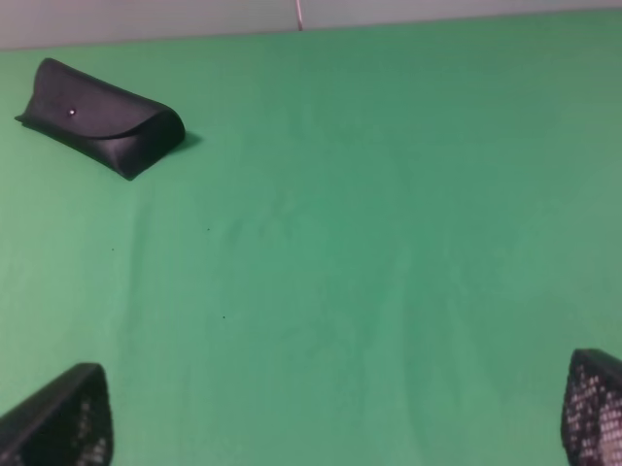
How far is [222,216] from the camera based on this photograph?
0.491m

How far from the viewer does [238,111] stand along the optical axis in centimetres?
58.1

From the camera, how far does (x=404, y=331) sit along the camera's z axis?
1.307ft

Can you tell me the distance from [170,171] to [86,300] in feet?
0.473

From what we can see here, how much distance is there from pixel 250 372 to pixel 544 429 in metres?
0.184

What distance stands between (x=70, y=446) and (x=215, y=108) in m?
0.516

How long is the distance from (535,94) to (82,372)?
1.731 ft

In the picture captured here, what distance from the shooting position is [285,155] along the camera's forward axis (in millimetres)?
531

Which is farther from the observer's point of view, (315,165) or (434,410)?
(315,165)

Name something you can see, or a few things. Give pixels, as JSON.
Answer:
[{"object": "black glasses case", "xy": [97, 116]}]

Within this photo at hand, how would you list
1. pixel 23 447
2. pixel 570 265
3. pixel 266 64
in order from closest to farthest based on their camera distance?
pixel 23 447 → pixel 570 265 → pixel 266 64

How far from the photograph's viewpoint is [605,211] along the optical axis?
0.446 metres

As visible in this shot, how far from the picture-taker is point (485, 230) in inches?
17.63

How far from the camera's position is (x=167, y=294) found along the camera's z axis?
444 millimetres

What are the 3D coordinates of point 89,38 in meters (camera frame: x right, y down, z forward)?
(-0.248, -0.225, 0.669)

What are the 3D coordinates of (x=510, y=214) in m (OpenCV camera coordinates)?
(0.156, -0.018, 0.456)

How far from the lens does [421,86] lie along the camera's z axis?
1.880ft

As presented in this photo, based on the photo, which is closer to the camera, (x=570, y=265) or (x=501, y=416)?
(x=501, y=416)
